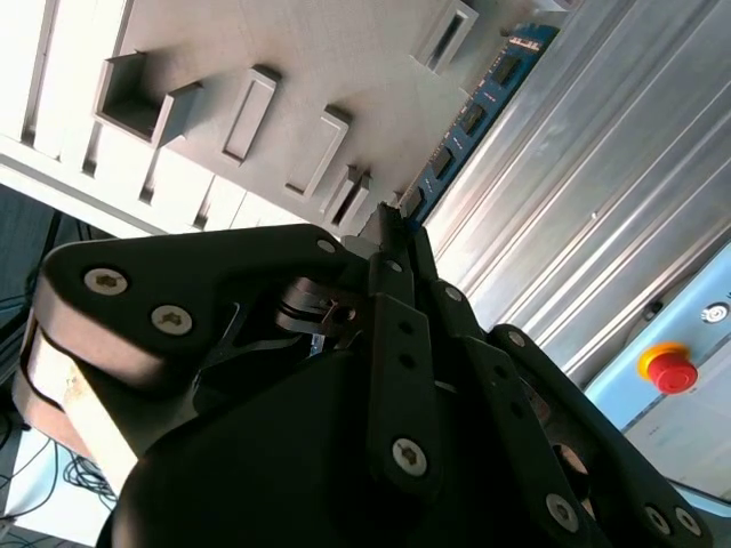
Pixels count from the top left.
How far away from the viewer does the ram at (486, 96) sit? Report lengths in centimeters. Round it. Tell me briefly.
The ram at (486, 96) sits 15 cm from the camera.

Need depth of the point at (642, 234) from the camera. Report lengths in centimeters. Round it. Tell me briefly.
The point at (642, 234) sits 32 cm from the camera.

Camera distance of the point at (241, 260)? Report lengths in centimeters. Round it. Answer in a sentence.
The point at (241, 260) appears at a camera distance of 10 cm.

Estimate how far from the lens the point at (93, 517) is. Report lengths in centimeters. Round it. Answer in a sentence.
In this image, the depth of the point at (93, 517) is roughly 160 cm.

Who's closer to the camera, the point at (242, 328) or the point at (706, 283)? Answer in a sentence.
Looking at the point at (242, 328) and the point at (706, 283), what sits nearer the lens is the point at (242, 328).

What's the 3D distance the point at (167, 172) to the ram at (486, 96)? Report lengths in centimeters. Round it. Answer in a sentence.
Measured point to point, the point at (167, 172) and the ram at (486, 96) are 23 cm apart.

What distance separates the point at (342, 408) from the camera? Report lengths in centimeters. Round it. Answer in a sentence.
Judging by eye, the point at (342, 408) is 8 cm from the camera.

